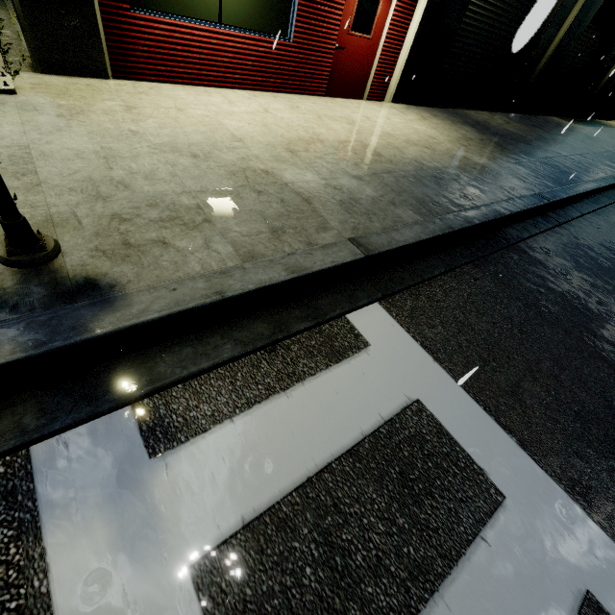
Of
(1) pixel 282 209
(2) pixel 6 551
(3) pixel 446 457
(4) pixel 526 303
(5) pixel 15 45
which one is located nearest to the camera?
(2) pixel 6 551

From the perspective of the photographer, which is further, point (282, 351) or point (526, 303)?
point (526, 303)

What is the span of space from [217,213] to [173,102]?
332 cm

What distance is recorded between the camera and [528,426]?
257 centimetres

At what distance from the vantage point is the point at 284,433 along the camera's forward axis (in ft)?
6.82

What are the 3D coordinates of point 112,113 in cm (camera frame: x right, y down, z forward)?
(-270, -268, 426)

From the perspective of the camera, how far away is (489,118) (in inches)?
424

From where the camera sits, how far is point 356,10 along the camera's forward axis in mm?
6898

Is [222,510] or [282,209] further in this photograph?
[282,209]

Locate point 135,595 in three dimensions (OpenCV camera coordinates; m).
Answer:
(-0.80, 1.34, 1.43)

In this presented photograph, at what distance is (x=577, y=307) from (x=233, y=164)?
16.0ft

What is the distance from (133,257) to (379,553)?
2.68 m

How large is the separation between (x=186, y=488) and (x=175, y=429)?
14.2 inches

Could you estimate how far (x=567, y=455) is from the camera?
2.46 meters

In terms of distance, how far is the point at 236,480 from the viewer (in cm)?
183

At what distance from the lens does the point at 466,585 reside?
173 cm

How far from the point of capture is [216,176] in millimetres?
3721

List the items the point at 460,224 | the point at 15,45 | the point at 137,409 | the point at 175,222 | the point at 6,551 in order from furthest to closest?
the point at 15,45, the point at 460,224, the point at 175,222, the point at 137,409, the point at 6,551

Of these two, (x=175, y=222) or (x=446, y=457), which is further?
(x=175, y=222)

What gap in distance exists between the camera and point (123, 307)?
2131 millimetres

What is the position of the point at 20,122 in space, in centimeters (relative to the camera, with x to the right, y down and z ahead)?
(-332, -214, 356)

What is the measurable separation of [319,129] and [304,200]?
288 cm

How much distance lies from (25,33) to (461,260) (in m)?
6.82
